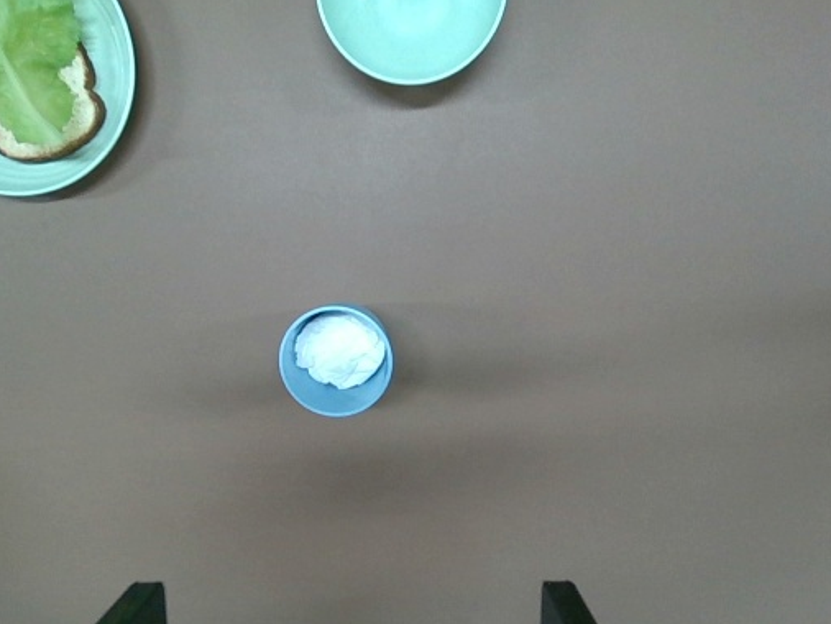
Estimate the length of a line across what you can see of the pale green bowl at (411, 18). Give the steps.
Real size ≈ 12.7 cm
Edge pixels: (322, 19), (500, 19)
Size in pixels = 500 − 322 = 178 px
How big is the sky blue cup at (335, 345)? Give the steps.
Real size ≈ 8.8 cm
Edge pixels: (335, 304), (335, 416)
Size in pixels = 416 − 304 = 112 px
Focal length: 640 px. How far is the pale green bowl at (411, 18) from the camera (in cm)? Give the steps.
Distance = focal length × real size / size in pixels = 640 × 12.7 / 178 = 45.7 cm
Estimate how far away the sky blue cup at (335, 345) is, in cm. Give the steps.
Distance = focal length × real size / size in pixels = 640 × 8.8 / 112 = 50.3 cm
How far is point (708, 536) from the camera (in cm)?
58.0
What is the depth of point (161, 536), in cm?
58.5
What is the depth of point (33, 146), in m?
0.494
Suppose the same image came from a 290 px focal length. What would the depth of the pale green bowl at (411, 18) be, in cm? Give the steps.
Distance = focal length × real size / size in pixels = 290 × 12.7 / 178 = 20.7 cm
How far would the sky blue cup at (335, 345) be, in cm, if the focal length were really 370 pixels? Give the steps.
Distance = focal length × real size / size in pixels = 370 × 8.8 / 112 = 29.1 cm
